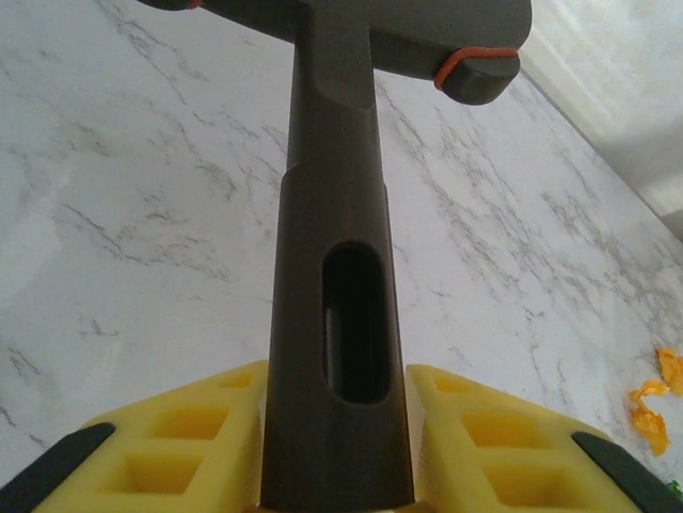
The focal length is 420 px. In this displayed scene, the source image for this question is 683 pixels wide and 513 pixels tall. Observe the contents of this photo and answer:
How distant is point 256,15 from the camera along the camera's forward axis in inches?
4.19

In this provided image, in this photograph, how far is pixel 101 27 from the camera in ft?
0.747

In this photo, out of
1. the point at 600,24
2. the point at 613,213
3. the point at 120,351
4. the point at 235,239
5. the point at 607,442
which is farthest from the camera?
the point at 613,213

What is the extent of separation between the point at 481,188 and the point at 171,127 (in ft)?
0.876

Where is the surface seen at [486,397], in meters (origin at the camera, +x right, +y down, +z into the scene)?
(0.027, 0.026, 0.077)

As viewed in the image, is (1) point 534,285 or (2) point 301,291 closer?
(2) point 301,291

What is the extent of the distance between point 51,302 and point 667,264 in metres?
0.694

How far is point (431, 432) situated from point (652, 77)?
0.591 m

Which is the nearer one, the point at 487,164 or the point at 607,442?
the point at 607,442

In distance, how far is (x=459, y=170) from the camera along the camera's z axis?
36.9cm

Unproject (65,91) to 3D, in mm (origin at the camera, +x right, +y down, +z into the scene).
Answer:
(-137, -81, 206)

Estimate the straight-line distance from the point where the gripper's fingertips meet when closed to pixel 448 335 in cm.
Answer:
21.5

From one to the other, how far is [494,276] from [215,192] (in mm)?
235

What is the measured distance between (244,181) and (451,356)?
0.181 metres

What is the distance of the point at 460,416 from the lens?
2.76 inches

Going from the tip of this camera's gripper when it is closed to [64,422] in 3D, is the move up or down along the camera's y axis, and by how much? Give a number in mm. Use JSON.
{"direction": "down", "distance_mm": 37}

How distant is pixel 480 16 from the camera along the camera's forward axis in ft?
0.423

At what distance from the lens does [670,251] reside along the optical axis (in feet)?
1.944

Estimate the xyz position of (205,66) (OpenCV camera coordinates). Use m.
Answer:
(-0.083, -0.116, 0.257)

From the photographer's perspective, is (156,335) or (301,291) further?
(156,335)

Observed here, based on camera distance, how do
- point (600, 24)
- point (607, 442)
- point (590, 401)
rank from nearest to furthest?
point (607, 442) < point (590, 401) < point (600, 24)

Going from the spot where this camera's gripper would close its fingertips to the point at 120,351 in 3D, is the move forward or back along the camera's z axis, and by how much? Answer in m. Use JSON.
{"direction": "forward", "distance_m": 0.087}

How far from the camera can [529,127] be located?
47.4cm

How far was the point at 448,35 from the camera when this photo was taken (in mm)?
119

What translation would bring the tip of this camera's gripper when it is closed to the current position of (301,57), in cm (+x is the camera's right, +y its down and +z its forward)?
(-1.0, -7.6, 0.2)

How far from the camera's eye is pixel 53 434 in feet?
0.527

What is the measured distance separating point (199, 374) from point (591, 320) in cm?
38.1
